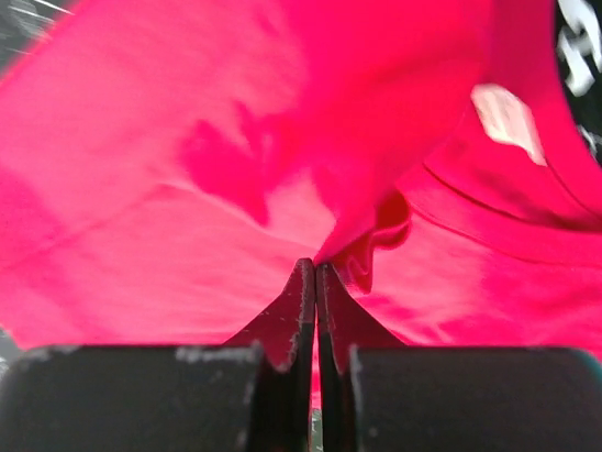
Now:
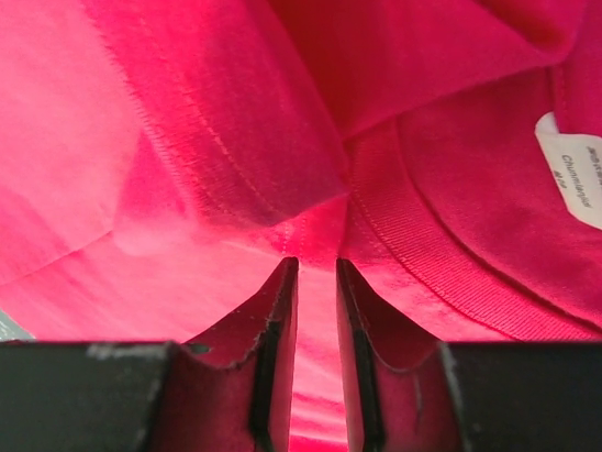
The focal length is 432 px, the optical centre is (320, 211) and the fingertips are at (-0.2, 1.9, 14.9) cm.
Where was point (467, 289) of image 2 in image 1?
[438, 205]
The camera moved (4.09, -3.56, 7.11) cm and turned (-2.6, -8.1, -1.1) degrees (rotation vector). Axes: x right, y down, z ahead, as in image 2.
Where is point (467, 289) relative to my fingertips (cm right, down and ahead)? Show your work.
In image 1: (438, 205)
Lens distortion: small
With the camera's turn undone = (438, 205) rotated by (2.6, 8.1, 1.1) degrees = (507, 188)
Disparity in y = 188 - 289 = -101 px
Pixels from centre = 188 - 211 = -23 px
Depth = (focal length · move down - pixels from centre · move ahead) / disparity = (432 · (-3.56) - (-23) · 7.11) / (-101) = (-1537.92 - (-163.53)) / (-101) = -1374.39 / (-101) = 13.6 cm
Right of the camera = (x - centre x) · depth / focal length = (467 - 320) · 13.6 / 432 = 4.6 cm
Down from the camera = (y - centre y) · depth / focal length = (289 - 211) · 13.6 / 432 = 2.5 cm
Offset = (right, down, depth) - fingertips = (4.6, 2.5, 13.6) - (-0.2, 1.9, 14.9) = (4.8, 0.6, -1.3) cm
Between the fingers? maybe
